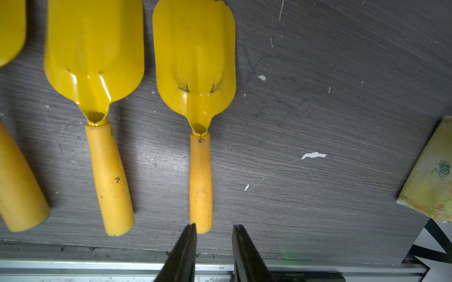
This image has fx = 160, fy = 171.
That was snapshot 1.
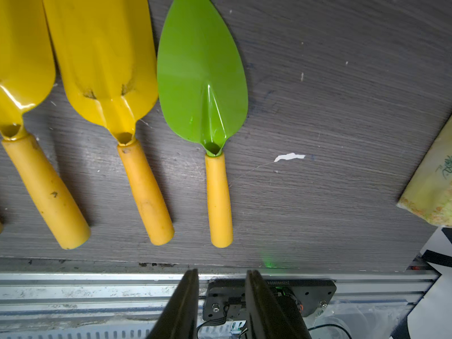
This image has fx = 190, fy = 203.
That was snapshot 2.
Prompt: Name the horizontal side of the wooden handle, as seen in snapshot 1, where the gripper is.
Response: Right

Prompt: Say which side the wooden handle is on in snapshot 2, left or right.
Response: Left

